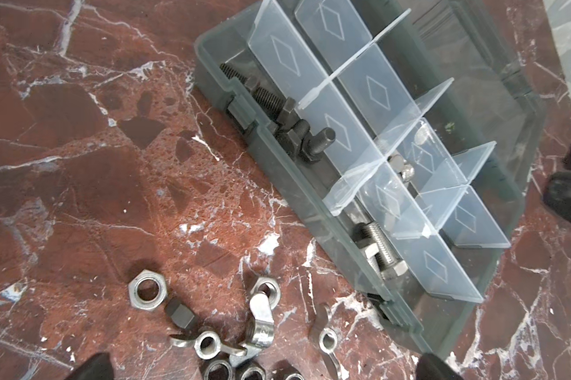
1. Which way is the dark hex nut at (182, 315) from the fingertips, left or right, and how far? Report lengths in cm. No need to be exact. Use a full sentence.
Taken left-right from the claw, the dark hex nut at (182, 315) is located 6 centimetres left.
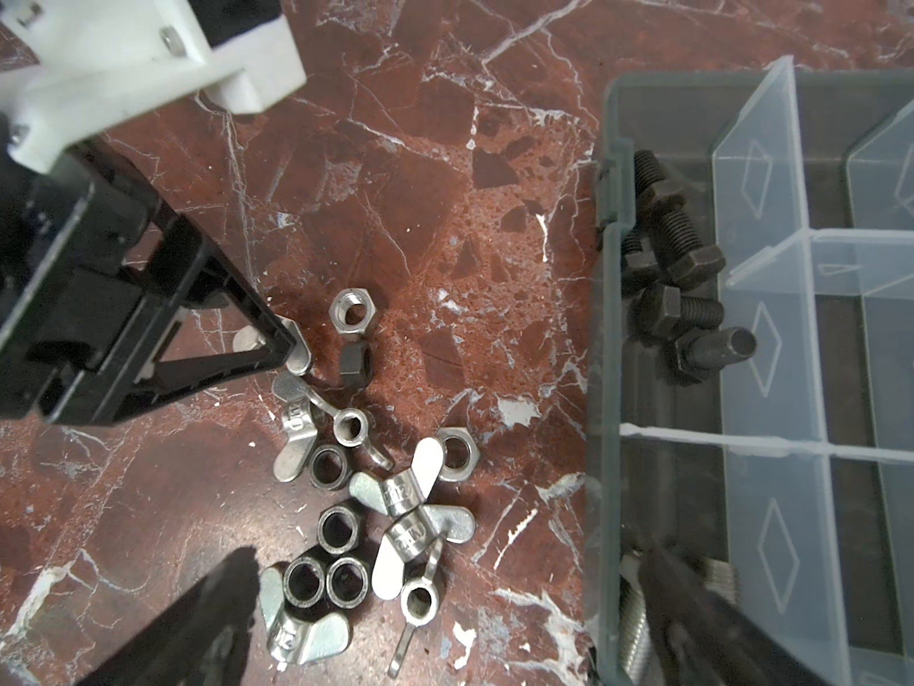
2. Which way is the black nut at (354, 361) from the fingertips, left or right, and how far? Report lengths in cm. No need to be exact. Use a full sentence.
Taken left-right from the claw, the black nut at (354, 361) is located 4 centimetres left.
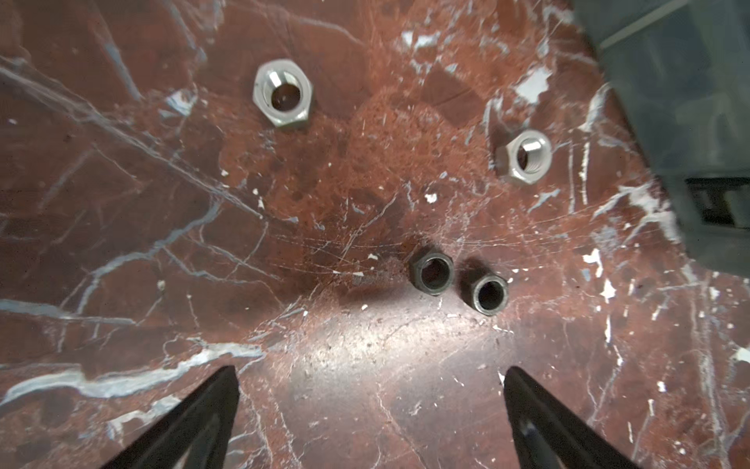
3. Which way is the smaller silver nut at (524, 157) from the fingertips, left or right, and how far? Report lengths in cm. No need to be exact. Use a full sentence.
Taken left-right from the claw, the smaller silver nut at (524, 157) is located 8 centimetres right.
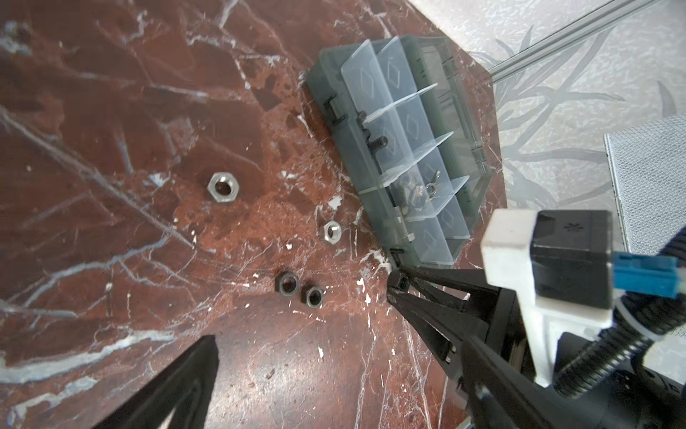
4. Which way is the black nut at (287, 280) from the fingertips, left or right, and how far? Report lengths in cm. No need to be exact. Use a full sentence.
Taken left-right from the claw, the black nut at (287, 280) is located 5 centimetres left.
